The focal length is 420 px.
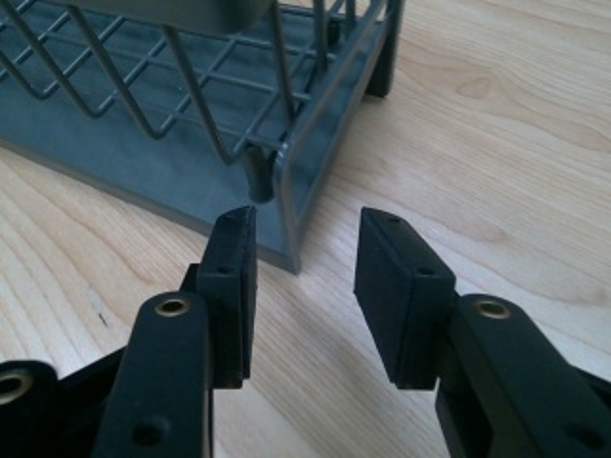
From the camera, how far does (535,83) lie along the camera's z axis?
0.184m

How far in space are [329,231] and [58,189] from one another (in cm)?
12.4

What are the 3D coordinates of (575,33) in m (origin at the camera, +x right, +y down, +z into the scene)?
(0.122, -0.089, 0.196)

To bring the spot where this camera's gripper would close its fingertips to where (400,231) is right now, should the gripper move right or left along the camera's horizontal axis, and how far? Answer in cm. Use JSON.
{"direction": "right", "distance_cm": 2.0}

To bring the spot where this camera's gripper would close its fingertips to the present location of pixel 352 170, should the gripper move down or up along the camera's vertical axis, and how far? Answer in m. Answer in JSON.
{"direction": "up", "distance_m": 0.030}

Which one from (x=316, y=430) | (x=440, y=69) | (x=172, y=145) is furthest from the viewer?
(x=440, y=69)

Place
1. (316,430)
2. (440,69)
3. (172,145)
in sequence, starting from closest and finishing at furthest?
(316,430) < (172,145) < (440,69)

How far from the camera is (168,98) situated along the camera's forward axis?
0.536ft

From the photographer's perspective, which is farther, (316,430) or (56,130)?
(56,130)

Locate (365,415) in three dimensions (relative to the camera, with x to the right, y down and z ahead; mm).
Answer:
(18, 57, 128)

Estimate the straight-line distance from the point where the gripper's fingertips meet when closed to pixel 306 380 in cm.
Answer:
4.8

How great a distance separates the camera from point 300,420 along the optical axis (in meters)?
0.129

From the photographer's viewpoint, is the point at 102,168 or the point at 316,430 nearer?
the point at 316,430

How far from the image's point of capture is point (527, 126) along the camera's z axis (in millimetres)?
173

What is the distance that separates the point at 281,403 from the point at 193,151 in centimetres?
9.4

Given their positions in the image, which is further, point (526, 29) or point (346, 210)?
point (526, 29)

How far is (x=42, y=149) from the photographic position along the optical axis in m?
0.171

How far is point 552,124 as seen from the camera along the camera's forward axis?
172mm

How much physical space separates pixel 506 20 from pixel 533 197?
10.1 centimetres

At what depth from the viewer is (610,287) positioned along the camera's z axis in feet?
0.457

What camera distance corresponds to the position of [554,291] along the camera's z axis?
0.459 ft

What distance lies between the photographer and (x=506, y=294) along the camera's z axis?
0.141 metres

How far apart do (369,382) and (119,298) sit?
0.095 m

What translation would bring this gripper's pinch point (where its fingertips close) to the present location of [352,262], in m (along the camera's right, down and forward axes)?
(0.016, 0.006, 0.040)

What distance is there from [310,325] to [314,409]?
2.7 centimetres

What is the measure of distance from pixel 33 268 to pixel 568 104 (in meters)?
0.229

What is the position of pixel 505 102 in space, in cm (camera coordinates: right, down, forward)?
(8.4, -5.3, 18.1)
